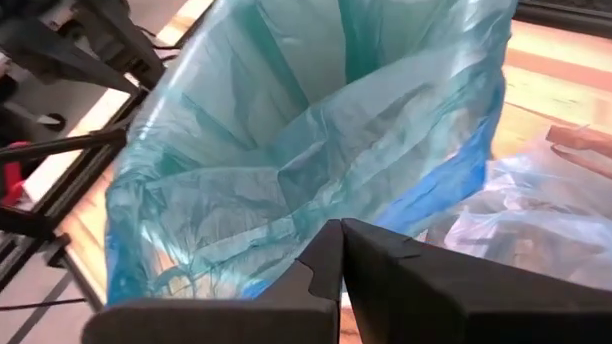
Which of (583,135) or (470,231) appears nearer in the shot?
(470,231)

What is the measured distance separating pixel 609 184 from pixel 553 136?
0.08 meters

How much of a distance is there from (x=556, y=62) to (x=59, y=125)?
261.5 centimetres

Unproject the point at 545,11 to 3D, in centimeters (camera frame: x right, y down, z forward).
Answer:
(35.0, -23.4, 46.7)

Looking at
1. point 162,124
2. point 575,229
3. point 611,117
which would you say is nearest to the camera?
point 162,124

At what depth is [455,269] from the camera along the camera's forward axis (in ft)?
0.18

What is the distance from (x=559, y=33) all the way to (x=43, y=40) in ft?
1.97

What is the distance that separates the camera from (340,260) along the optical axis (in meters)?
0.08

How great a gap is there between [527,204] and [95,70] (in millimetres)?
421

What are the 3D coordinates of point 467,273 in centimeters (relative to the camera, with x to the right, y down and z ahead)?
(2.6, 1.6, 5.2)

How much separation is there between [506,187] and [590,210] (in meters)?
0.08

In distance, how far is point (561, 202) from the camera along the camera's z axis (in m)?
0.34

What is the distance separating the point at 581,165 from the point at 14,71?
55.1 centimetres

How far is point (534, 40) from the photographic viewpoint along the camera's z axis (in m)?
0.46

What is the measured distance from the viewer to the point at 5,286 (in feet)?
2.03

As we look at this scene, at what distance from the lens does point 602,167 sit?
35.5 centimetres

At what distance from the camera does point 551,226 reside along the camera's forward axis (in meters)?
0.31

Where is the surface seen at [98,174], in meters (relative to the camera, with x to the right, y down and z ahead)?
(-0.419, 0.005, 0.655)

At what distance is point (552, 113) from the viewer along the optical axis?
411mm

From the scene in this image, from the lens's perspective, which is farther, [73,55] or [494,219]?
[494,219]

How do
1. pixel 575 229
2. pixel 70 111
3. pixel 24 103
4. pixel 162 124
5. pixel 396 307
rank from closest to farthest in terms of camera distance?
1. pixel 396 307
2. pixel 162 124
3. pixel 575 229
4. pixel 70 111
5. pixel 24 103

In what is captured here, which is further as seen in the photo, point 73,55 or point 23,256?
point 23,256

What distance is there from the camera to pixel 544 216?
317 mm
